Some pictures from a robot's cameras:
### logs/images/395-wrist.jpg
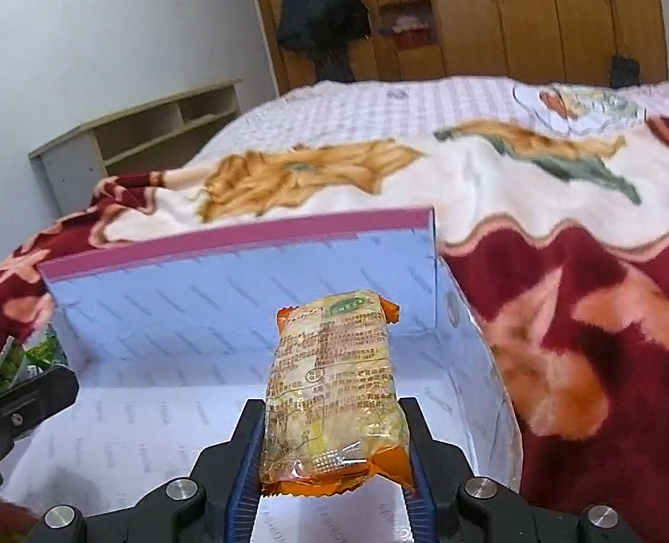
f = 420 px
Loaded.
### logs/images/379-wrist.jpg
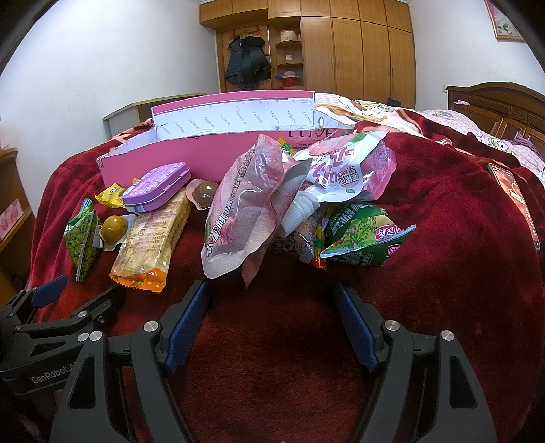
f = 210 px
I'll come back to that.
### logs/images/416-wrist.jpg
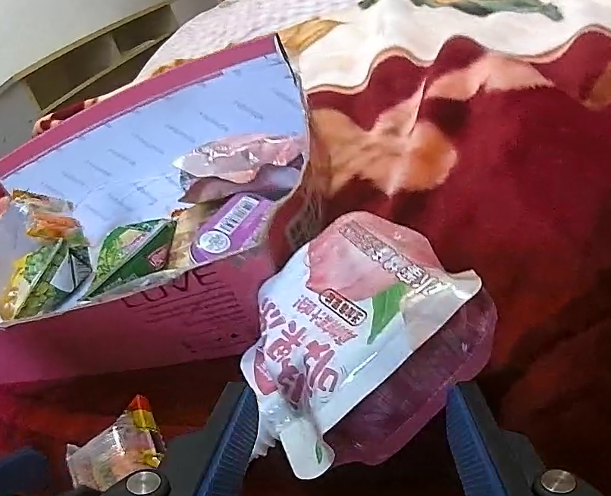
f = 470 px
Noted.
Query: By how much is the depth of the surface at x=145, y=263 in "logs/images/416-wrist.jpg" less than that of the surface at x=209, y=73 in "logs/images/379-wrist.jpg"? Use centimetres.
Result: 227.4 cm
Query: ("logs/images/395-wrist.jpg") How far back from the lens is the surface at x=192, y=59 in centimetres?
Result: approx. 227.6 cm
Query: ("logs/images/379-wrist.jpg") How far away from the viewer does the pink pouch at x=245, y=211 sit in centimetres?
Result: approx. 9.0 cm
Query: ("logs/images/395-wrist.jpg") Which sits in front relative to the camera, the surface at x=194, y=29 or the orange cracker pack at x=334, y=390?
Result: the orange cracker pack at x=334, y=390
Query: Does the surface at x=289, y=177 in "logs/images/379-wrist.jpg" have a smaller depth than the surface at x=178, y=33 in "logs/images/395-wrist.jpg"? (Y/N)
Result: Y
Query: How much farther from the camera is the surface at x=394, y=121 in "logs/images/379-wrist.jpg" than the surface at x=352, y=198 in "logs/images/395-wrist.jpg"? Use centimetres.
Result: 11.4 cm
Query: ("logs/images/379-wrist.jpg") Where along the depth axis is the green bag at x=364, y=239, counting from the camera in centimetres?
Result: approx. 10.2 cm
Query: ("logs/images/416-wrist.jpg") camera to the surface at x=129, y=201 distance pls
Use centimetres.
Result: approx. 35.1 cm
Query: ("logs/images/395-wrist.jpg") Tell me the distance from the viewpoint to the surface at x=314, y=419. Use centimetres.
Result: approx. 10.8 cm
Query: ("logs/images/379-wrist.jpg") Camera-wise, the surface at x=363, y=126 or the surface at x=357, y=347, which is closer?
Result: the surface at x=357, y=347
